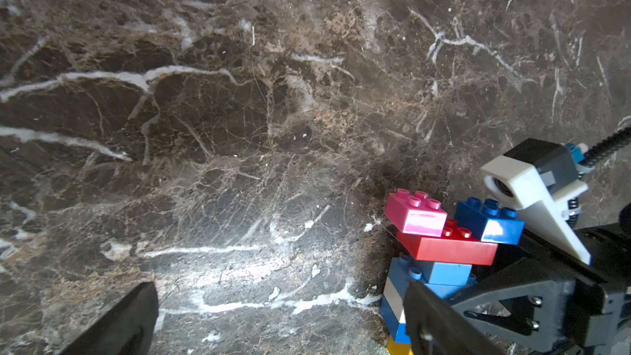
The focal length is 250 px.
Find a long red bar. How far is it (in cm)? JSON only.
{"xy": [446, 247], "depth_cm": 19.0}
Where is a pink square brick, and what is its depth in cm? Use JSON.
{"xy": [414, 212], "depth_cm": 18.3}
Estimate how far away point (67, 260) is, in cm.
14.9
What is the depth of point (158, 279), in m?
0.168
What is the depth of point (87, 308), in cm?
15.5
